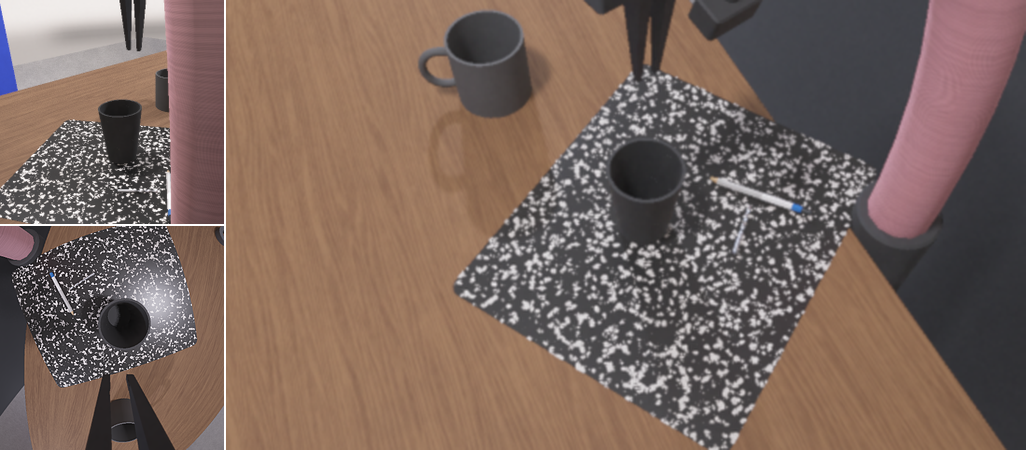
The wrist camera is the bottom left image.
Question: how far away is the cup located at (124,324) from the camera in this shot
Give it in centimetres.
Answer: 29.7

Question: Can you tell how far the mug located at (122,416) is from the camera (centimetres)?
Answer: 29.3

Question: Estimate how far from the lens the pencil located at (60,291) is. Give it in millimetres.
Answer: 269

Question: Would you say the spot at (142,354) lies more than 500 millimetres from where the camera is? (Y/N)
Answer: N

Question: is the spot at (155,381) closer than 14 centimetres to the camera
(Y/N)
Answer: N

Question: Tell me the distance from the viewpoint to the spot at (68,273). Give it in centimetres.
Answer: 26.6

